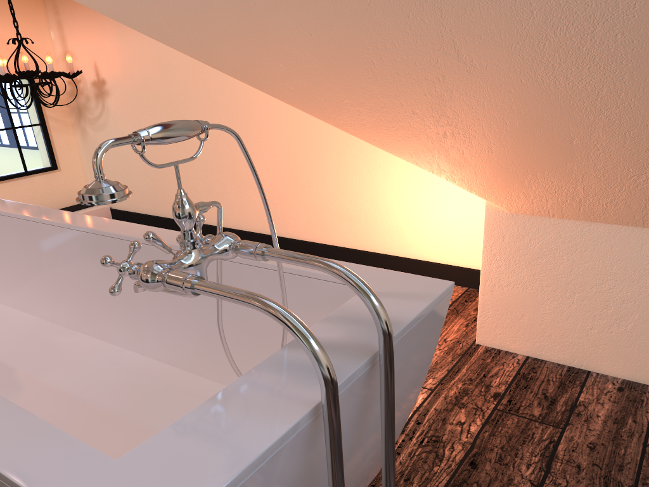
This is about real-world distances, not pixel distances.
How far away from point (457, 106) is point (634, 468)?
3.68 feet

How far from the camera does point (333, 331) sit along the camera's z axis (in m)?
0.96

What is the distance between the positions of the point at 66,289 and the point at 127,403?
1.92 feet

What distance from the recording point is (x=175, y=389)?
1492 mm

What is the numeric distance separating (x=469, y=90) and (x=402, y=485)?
1.09 meters

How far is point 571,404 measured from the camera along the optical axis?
1.83 metres

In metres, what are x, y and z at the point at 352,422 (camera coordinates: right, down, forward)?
(0.05, 0.26, 0.93)

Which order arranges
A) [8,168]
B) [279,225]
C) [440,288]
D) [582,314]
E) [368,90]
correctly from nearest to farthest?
[440,288] < [368,90] < [582,314] < [279,225] < [8,168]

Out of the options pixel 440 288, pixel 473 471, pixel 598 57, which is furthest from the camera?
pixel 473 471

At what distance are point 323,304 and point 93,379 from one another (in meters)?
0.75

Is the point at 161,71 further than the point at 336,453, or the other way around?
the point at 161,71

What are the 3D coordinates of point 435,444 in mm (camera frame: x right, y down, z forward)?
(334, 537, 1686)

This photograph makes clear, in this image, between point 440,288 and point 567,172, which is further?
point 567,172

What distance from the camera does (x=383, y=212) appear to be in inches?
113

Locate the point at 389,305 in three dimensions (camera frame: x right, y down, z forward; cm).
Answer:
(12, 7, 105)

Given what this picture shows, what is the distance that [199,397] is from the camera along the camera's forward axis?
57.2 inches

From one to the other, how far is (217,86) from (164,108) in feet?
1.60

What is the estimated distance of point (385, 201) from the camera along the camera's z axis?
284 cm

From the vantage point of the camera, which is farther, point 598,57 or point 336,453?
point 598,57

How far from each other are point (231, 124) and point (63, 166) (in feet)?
5.18

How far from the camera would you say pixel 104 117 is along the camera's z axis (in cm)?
383

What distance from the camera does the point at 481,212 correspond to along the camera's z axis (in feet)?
8.43

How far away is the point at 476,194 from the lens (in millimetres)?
1924
